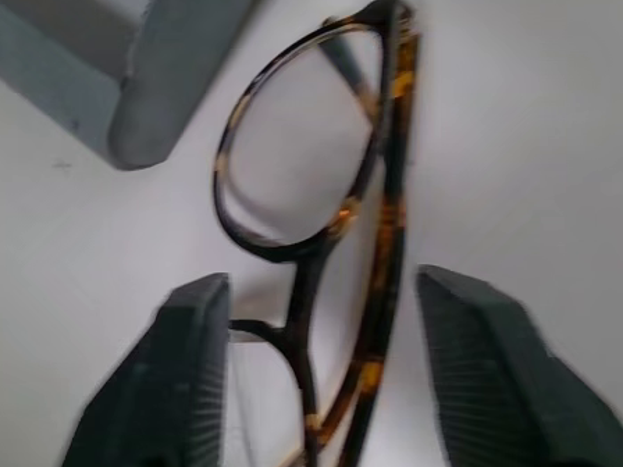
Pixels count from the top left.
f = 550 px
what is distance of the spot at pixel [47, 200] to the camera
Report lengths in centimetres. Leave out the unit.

14.1

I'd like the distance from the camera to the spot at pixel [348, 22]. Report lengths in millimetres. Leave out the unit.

131

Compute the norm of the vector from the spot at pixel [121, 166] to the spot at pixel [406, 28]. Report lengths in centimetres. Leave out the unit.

7.1

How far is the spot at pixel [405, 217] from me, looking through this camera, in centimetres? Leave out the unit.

12.5

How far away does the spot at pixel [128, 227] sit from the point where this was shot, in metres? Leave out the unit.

0.136

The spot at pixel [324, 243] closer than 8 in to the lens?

Yep

